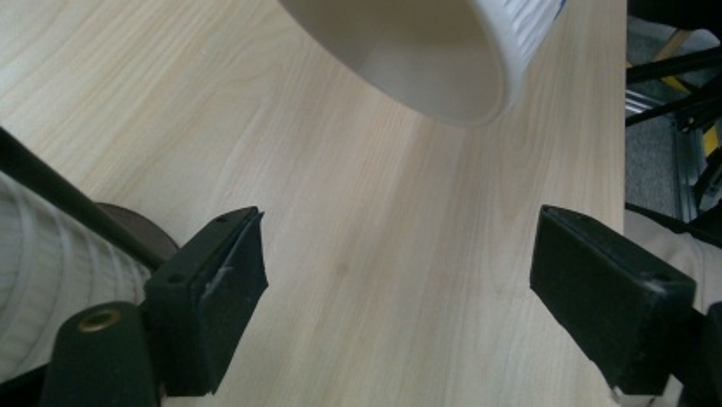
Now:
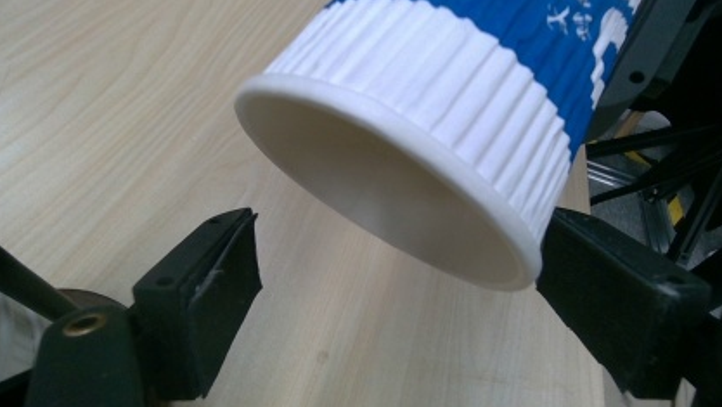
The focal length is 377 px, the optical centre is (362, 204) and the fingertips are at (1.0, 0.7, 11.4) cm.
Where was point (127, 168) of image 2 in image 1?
[136, 84]
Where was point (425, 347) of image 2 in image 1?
[444, 263]
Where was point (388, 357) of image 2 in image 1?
[408, 271]
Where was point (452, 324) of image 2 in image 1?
[473, 241]
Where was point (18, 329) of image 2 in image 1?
[42, 225]
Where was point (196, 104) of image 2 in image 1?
[202, 14]
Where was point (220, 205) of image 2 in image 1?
[234, 120]
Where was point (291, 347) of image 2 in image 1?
[312, 260]
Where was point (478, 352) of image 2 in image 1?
[498, 267]
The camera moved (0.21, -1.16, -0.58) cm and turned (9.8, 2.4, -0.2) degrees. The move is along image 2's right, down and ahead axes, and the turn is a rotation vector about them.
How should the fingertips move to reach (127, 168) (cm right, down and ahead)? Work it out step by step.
In image 1: (136, 84)
Lens distortion: small, but there's too little parallax to triangulate reliably
Depth by eye: about 22.7 cm
Right of the camera: about -14.3 cm
Down from the camera: about -2.2 cm
From the fingertips = (right, down, depth) - fingertips = (-14.3, -2.2, 22.7) - (1.0, 0.7, 11.4) = (-15.3, -2.9, 11.3) cm
Between the fingers? no
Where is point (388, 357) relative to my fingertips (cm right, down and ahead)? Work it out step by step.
In image 1: (408, 271)
Lens distortion: small, but there's too little parallax to triangulate reliably
Depth by eye: about 19.3 cm
Right of the camera = (x - centre x) * depth / focal length = (388 - 362) * 19.3 / 377 = 1.3 cm
Down from the camera = (y - centre y) * depth / focal length = (357 - 204) * 19.3 / 377 = 7.8 cm
From the fingertips = (right, down, depth) - fingertips = (1.3, 7.8, 19.3) - (1.0, 0.7, 11.4) = (0.3, 7.1, 7.9) cm
Between the fingers? no
